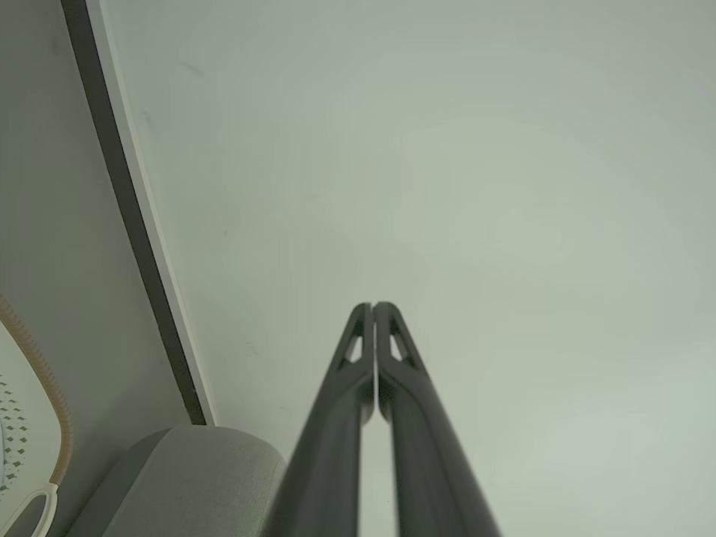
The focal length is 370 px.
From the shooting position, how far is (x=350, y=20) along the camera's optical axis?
544mm

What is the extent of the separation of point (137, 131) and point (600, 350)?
101.7 cm

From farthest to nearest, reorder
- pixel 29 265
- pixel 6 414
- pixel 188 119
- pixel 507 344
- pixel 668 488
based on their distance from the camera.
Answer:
1. pixel 668 488
2. pixel 507 344
3. pixel 188 119
4. pixel 29 265
5. pixel 6 414

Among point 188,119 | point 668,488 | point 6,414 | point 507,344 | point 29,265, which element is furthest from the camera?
point 668,488

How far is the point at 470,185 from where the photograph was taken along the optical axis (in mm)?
639

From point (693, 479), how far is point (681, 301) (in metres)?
0.669

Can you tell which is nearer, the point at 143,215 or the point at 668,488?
the point at 143,215

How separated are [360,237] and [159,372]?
1.846ft

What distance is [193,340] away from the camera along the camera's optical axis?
0.834 m

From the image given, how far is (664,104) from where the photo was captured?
55.5 centimetres

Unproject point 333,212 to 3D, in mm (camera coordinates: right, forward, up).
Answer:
(-45, 677, 103)

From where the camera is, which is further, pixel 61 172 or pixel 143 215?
pixel 143 215

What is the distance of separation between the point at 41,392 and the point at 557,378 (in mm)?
928

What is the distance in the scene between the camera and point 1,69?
0.467 metres

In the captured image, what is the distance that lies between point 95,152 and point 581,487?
143.2 cm

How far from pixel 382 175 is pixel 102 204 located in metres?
0.506

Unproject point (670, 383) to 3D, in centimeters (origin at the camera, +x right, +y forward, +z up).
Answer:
(73.4, 79.9, -27.0)

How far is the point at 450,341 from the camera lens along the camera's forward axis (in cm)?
78.9

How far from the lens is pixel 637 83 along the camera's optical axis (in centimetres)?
54.7

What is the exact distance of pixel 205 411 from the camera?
3.019ft

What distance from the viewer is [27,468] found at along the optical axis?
0.398m

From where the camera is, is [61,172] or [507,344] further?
[507,344]

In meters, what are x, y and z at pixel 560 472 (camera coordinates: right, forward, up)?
(0.570, 0.964, -0.574)
